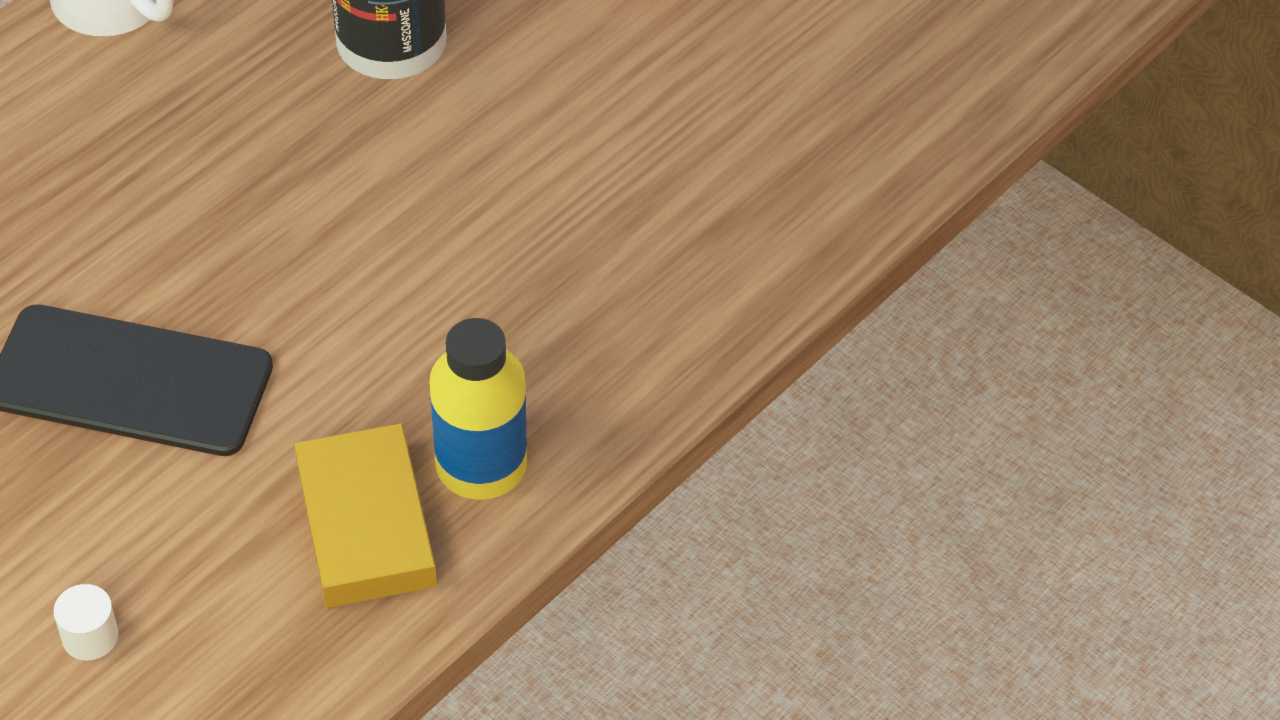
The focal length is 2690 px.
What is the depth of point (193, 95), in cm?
158.2
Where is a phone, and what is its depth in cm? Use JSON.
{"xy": [132, 379], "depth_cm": 144.9}
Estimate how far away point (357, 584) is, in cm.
136.4
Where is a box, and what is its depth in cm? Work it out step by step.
Pixel: (365, 515)
Edge pixels: (309, 525), (420, 503)
Apparent size = √((420 − 309)² + (525 − 503)²) = 113 px
Actual size ≈ 5.8 cm
Depth = focal length × actual size ÷ apparent size = 2690 × 5.8 ÷ 113 = 138.1 cm
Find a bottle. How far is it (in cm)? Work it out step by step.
Pixel: (478, 412)
Edge pixels: (431, 410), (525, 407)
Apparent size = √((525 − 431)² + (410 − 407)²) = 94 px
Actual size ≈ 4.8 cm
Depth = focal length × actual size ÷ apparent size = 2690 × 4.8 ÷ 94 = 137.4 cm
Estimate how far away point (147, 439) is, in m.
1.432
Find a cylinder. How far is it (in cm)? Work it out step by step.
Pixel: (86, 622)
Edge pixels: (76, 586), (96, 658)
Apparent size = √((96 − 76)² + (658 − 586)²) = 75 px
Actual size ≈ 3.8 cm
Depth = focal length × actual size ÷ apparent size = 2690 × 3.8 ÷ 75 = 136.3 cm
